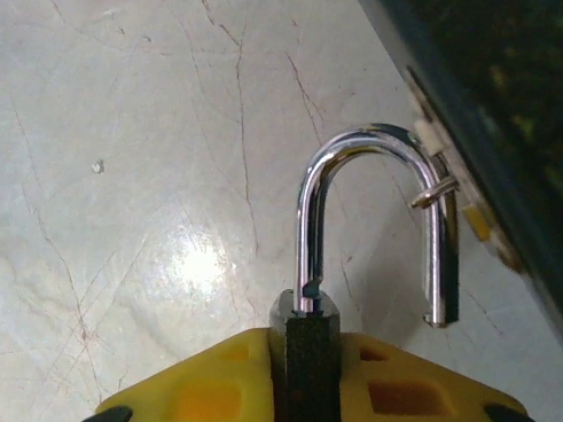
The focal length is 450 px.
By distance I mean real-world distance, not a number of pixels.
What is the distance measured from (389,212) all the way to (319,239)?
1.52 inches

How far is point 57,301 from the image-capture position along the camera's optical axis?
0.15 metres

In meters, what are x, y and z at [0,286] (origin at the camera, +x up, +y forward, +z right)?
(-0.027, 0.165, -0.100)

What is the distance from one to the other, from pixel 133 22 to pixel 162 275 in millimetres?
82

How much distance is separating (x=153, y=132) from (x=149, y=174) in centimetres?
1.3

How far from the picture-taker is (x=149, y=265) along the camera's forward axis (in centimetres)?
14.0

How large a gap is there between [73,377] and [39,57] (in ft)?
0.36

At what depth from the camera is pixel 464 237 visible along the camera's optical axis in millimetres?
105

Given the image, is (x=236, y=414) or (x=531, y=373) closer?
(x=236, y=414)

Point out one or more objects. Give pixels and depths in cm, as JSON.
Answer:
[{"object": "padlock", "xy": [313, 366], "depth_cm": 7.3}]

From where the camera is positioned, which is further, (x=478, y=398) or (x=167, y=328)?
(x=167, y=328)

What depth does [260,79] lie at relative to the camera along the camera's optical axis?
0.13 m

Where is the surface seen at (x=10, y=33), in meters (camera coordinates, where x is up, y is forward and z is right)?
(0.066, 0.167, -0.100)

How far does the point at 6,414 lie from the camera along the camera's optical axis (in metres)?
0.16

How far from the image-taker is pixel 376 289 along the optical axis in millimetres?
113

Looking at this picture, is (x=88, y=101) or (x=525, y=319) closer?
(x=525, y=319)

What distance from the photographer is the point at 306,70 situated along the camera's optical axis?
122 mm

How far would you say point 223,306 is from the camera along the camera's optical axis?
0.426ft
